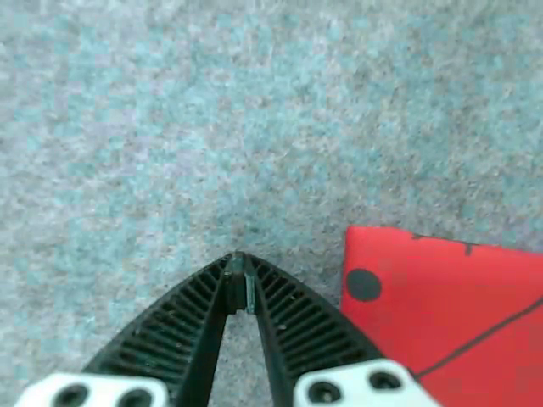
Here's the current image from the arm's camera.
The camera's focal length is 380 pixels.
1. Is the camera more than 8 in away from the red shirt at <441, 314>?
No.
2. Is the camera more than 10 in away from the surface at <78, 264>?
No.
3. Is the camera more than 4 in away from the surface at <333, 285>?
Yes.
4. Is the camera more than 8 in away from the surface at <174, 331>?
No.
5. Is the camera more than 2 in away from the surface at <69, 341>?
Yes.
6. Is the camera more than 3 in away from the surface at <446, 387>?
Yes.
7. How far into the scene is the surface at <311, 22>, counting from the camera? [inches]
4.2
